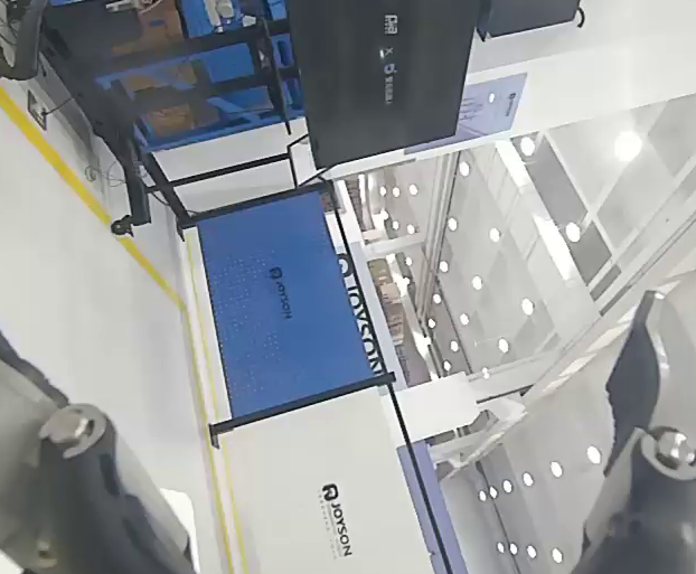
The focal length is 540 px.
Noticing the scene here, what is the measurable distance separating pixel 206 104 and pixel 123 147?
553 mm

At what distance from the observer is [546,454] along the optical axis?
7.54m

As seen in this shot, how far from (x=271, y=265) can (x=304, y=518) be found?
160.9 cm

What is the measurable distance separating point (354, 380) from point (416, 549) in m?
1.00

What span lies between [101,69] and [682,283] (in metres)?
5.39

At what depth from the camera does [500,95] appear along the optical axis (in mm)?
3225

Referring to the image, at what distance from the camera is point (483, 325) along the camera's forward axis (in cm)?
778.2

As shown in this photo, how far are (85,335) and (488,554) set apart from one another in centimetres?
699.6

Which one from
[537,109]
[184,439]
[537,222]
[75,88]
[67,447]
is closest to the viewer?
[67,447]

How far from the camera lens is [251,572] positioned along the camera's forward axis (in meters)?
2.88

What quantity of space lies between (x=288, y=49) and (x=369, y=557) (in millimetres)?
2643

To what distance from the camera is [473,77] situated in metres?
3.02

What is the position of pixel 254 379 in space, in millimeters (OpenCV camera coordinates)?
(-575, 573, 3367)

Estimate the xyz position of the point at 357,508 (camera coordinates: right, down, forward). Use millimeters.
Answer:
(52, 1210, 2940)

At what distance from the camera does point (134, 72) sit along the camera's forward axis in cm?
252.7

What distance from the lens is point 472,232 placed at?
7.54m

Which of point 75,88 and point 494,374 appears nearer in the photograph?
point 75,88

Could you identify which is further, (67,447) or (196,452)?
(196,452)

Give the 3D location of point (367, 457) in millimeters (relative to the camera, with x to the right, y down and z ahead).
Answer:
(112, 963, 3051)

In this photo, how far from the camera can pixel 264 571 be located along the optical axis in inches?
113.24

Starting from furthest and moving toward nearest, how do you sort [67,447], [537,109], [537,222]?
[537,222] → [537,109] → [67,447]

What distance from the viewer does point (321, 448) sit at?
3.11 meters
